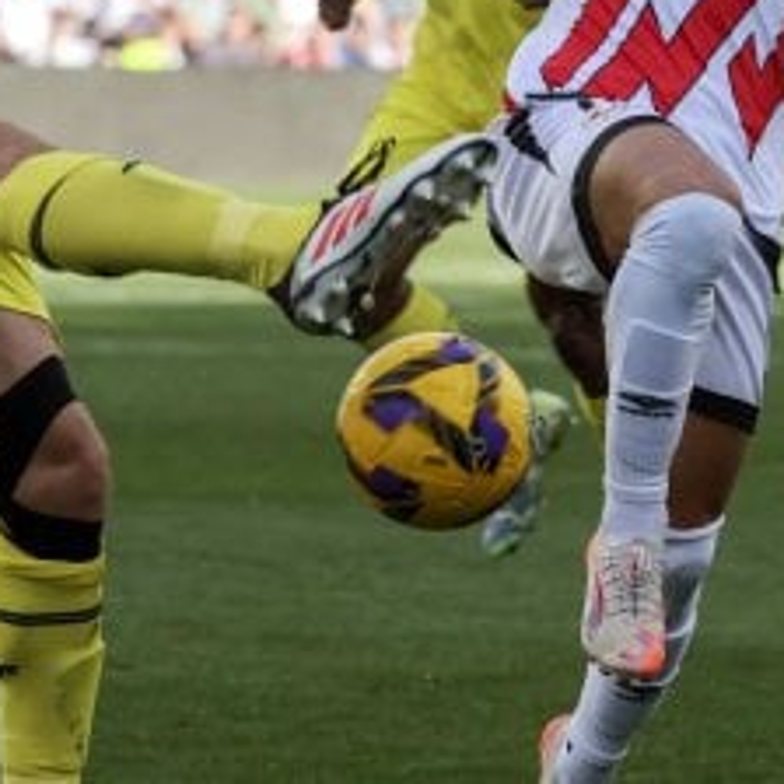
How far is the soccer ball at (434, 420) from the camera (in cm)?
1482.0
